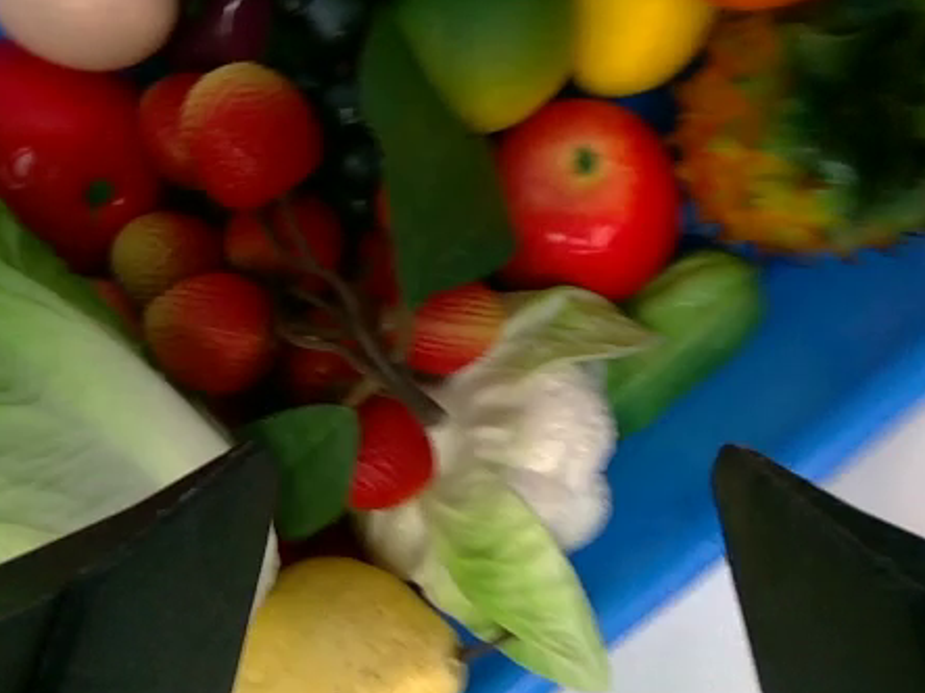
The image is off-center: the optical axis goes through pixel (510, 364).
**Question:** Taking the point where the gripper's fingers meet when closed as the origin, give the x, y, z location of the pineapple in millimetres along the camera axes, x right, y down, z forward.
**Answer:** [101, -88, 77]

